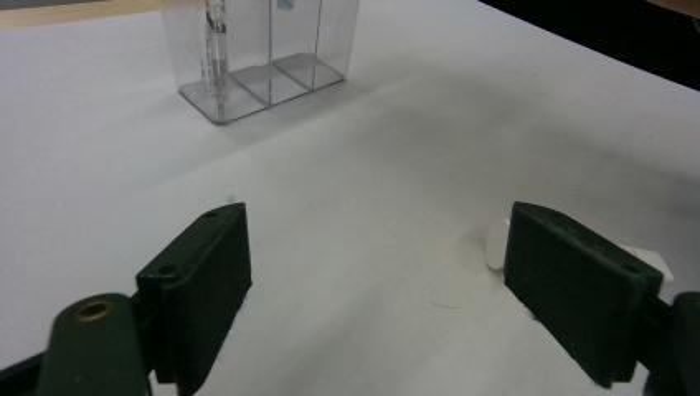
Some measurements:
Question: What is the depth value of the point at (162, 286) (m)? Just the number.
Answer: 0.062

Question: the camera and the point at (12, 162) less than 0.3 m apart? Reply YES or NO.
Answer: YES

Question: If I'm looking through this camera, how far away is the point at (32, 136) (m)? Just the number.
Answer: 0.210

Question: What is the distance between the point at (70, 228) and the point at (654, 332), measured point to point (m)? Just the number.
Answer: 0.218

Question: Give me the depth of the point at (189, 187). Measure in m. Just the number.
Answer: 0.201

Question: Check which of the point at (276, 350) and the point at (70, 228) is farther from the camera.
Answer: point at (70, 228)

